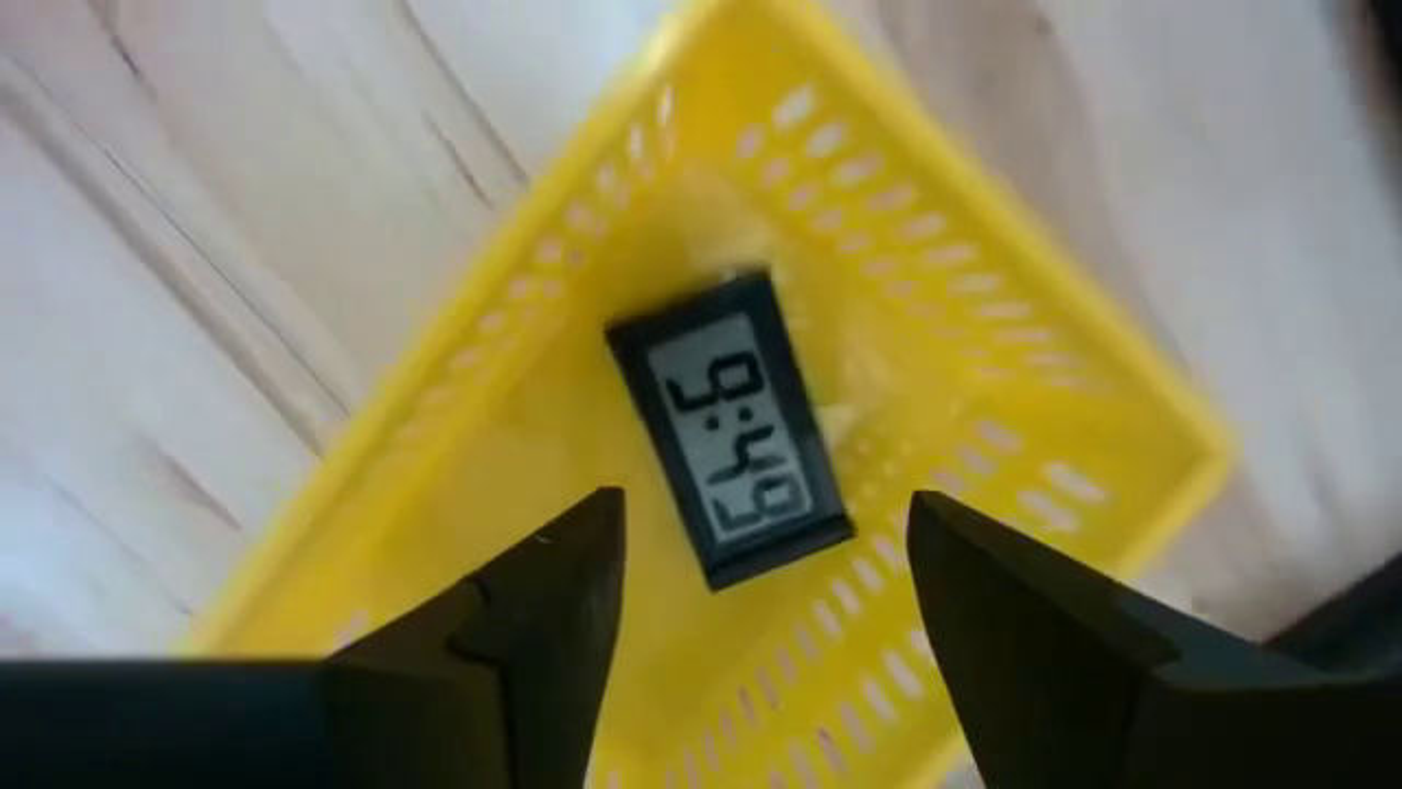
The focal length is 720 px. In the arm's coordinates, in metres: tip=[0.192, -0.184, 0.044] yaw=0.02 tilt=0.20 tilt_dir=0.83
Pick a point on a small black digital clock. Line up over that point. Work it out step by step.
Small black digital clock: at (704, 353)
Where the gripper would land: (724, 447)
Error right in the picture: about -0.005 m
Error up in the picture: about 0.020 m
Picture right, in the arm's axes = (cos(yaw), sin(yaw)) = (cos(0.02), sin(0.02)) = (1.000, 0.020)
Picture up, in the arm's axes = (-sin(yaw), cos(yaw)) = (-0.020, 1.000)
Move = error right * picture right + error up * picture up = -0.005 * (1.000, 0.020) + 0.020 * (-0.020, 1.000) = (-0.005, 0.020) m
Target = tip + move = (0.192, -0.184) + (-0.005, 0.020) = (0.187, -0.164) m
Length of the move = sqrt((-0.005)^2 + 0.020^2) = 0.021 m
Lined up already (within 0.02 m)? 0.021 >= 0.02, so no
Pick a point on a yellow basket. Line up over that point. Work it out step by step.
Yellow basket: at (756, 154)
Where the gripper would land: (724, 447)
Error right in the picture: about 0.006 m
Error up in the picture: about 0.059 m
Picture right, in the arm's axes = (cos(yaw), sin(yaw)) = (cos(0.02), sin(0.02)) = (1.000, 0.020)
Picture up, in the arm's axes = (-sin(yaw), cos(yaw)) = (-0.020, 1.000)
Move = error right * picture right + error up * picture up = 0.006 * (1.000, 0.020) + 0.059 * (-0.020, 1.000) = (0.005, 0.059) m
Target = tip + move = (0.192, -0.184) + (0.005, 0.059) = (0.197, -0.125) m
Length of the move = sqrt(0.005^2 + 0.059^2) = 0.059 m
Lined up already (within 0.02 m)? 0.059 >= 0.02, so no
